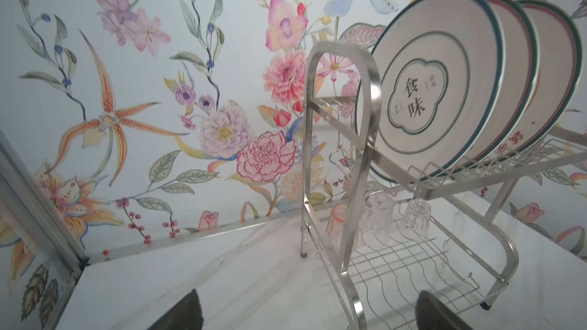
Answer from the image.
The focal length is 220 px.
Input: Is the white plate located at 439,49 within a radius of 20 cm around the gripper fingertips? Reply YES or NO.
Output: NO
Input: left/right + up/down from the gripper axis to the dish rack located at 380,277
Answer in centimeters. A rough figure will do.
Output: right by 16 cm and down by 31 cm
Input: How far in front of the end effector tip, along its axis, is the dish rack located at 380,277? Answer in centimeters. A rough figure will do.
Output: 28 cm
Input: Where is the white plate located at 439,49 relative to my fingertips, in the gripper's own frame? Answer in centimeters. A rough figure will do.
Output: right by 15 cm, up by 10 cm and forward by 21 cm
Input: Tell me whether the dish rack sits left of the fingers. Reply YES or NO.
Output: NO
